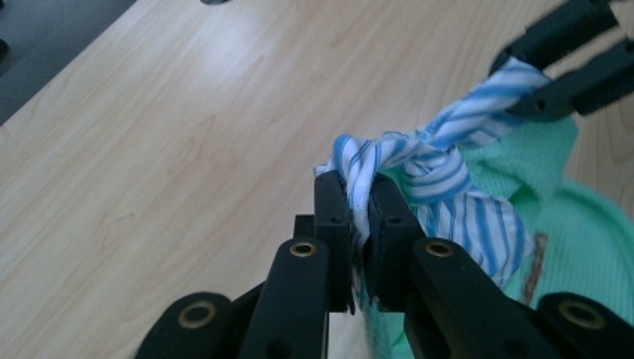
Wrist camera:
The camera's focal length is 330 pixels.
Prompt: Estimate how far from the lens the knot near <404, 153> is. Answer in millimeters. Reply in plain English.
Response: The distance between the lens and the knot near <404, 153> is 98 mm.

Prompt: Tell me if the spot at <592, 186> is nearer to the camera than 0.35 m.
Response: Yes.

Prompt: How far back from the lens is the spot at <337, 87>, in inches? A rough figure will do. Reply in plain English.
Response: The spot at <337, 87> appears at a camera distance of 10 in.

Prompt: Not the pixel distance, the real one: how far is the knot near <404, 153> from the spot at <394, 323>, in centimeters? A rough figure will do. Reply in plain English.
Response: A straight line from the knot near <404, 153> to the spot at <394, 323> would be 9 cm long.

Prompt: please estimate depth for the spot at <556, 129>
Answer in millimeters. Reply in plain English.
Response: Along the camera's viewing axis, the spot at <556, 129> is 134 mm out.

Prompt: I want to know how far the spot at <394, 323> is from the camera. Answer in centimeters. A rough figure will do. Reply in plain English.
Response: The spot at <394, 323> is at a depth of 15 cm.

